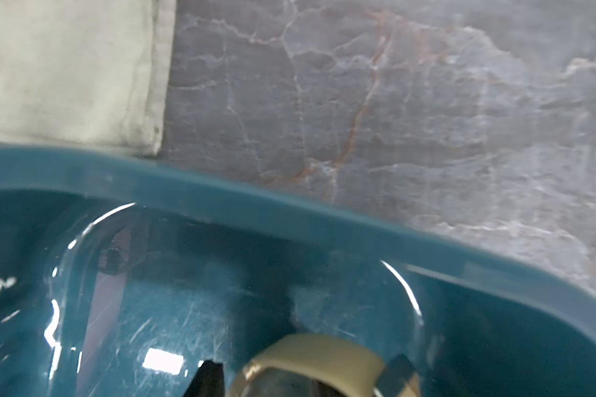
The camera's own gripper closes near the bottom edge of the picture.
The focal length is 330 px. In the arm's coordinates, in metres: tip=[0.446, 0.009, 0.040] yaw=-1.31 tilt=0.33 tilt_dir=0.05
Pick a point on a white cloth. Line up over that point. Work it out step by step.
White cloth: at (15, 26)
Spot straight below the gripper: (262, 373)
Offset right in the image ≈ -0.072 m
Offset up in the image ≈ 0.096 m
Image right, in the arm's axes = (cos(yaw), sin(yaw)) = (cos(-1.31), sin(-1.31)) = (0.258, -0.966)
Image up, in the arm's axes = (-sin(yaw), cos(yaw)) = (0.966, 0.258)
Move = offset right × image right + offset up × image up = -0.072 × (0.258, -0.966) + 0.096 × (0.966, 0.258) = (0.074, 0.094) m
Target = tip + move = (0.446, 0.009) + (0.074, 0.094) = (0.520, 0.103) m
Distance to move = √(0.074² + 0.094²) = 0.120 m
Already lined up (within 0.02 m)? 0.120 ≥ 0.02, so no
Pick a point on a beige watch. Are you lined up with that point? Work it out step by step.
Beige watch: at (321, 352)
Spot straight below the gripper: (262, 373)
Offset right in the image ≈ 0.017 m
Offset up in the image ≈ 0.008 m
Image right, in the arm's axes = (cos(yaw), sin(yaw)) = (cos(-1.31), sin(-1.31)) = (0.258, -0.966)
Image up, in the arm's axes = (-sin(yaw), cos(yaw)) = (0.966, 0.258)
Move = offset right × image right + offset up × image up = 0.017 × (0.258, -0.966) + 0.008 × (0.966, 0.258) = (0.012, -0.014) m
Target = tip + move = (0.446, 0.009) + (0.012, -0.014) = (0.458, -0.005) m
Distance to move = √(0.012² + (-0.014)²) = 0.018 m
Lined up (within 0.02 m)? 0.018 < 0.02, so yes
